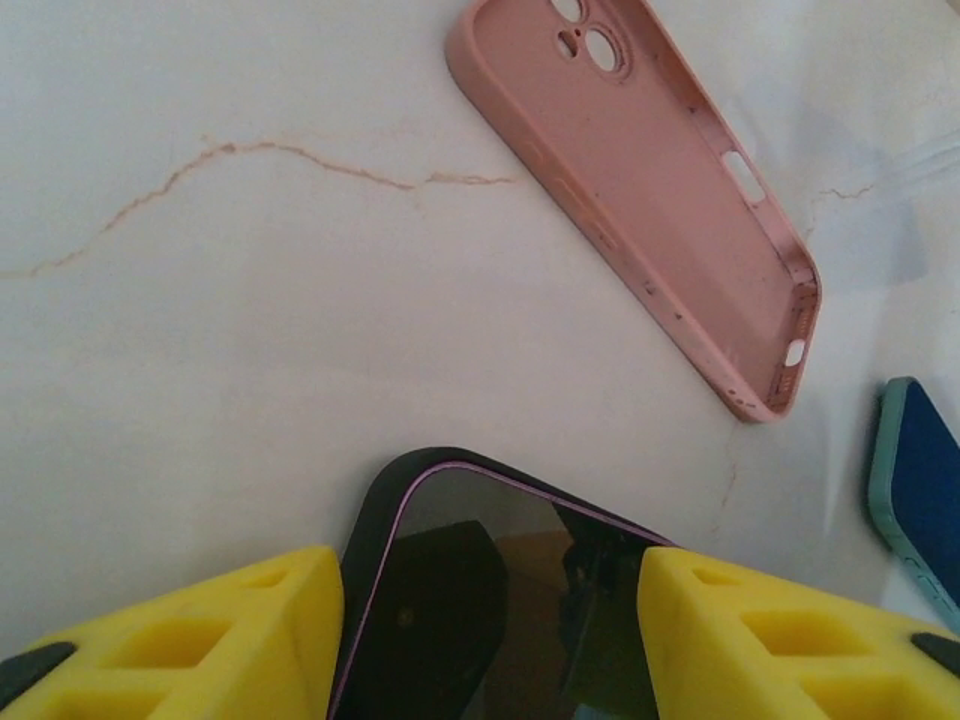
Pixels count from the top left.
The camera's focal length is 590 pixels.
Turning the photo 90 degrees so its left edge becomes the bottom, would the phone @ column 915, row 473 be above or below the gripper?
above
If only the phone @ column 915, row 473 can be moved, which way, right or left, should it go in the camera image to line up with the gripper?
left
